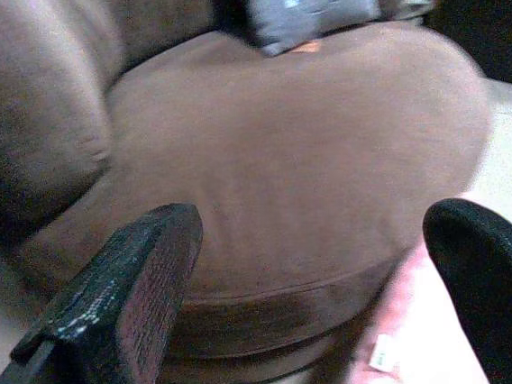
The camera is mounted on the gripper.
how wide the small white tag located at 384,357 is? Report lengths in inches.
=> Approximately 0.8 in.
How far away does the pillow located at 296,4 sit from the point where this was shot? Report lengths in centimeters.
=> Around 59.4 cm.
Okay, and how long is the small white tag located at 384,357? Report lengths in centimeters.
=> Roughly 3.3 cm at its longest.
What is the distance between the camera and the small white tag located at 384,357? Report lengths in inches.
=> Approximately 14.1 in.
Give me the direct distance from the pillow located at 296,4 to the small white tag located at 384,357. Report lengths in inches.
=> It's about 20.6 in.
